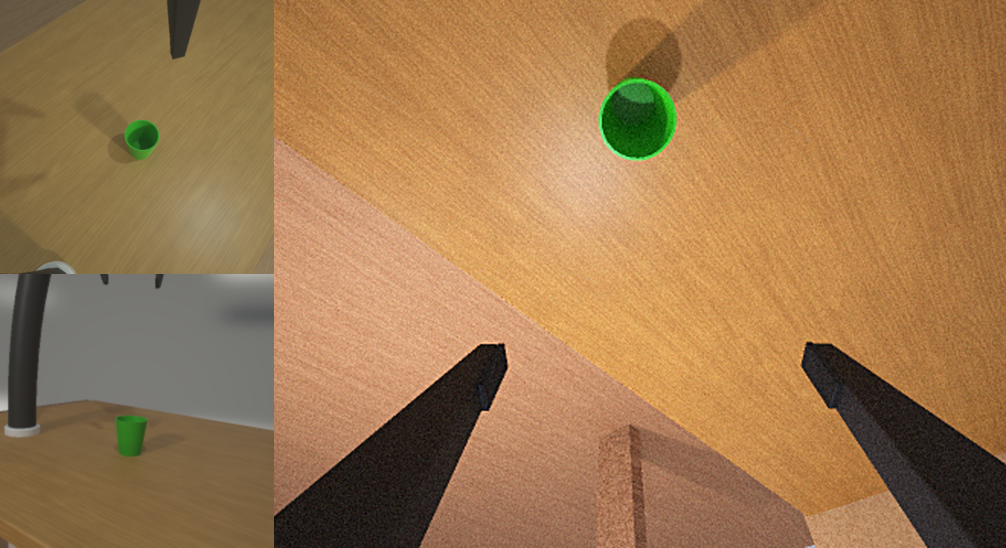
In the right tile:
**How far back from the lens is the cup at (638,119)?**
0.43 metres

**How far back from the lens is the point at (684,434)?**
2.43 metres

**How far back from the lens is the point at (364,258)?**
1.49 metres

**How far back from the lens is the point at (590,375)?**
2.02 metres

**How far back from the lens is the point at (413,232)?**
0.50 metres

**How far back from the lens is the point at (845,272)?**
0.59 metres

